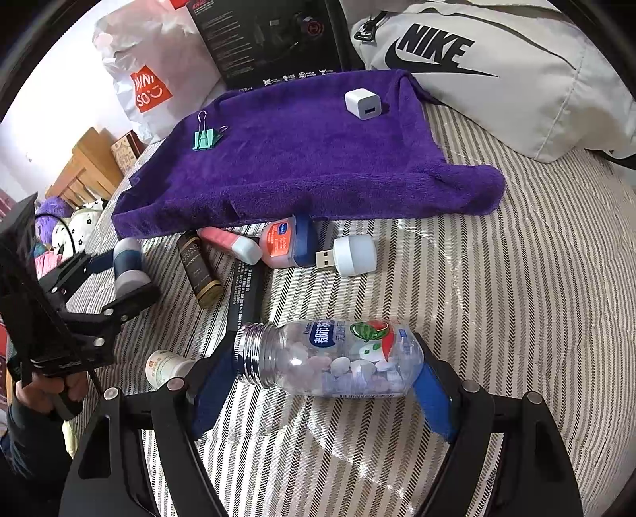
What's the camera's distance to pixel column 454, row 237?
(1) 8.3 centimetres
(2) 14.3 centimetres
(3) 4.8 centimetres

2

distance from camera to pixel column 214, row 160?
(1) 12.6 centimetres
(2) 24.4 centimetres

2

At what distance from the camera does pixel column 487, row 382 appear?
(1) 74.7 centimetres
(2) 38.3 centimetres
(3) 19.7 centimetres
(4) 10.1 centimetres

4

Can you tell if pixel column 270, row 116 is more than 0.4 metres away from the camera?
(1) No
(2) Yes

1

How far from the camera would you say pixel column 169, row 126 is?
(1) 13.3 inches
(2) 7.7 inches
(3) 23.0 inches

1

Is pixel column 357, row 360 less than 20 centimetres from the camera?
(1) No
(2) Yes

2

